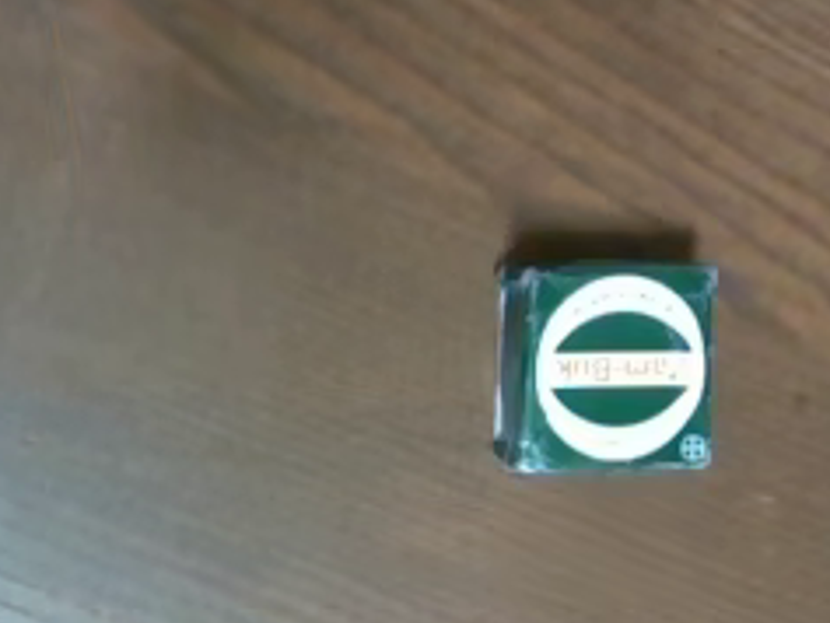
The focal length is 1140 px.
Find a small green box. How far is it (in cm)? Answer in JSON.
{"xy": [607, 323], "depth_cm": 34.2}
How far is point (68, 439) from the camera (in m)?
0.34
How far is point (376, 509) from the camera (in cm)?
36.0
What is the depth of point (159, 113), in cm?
34.1
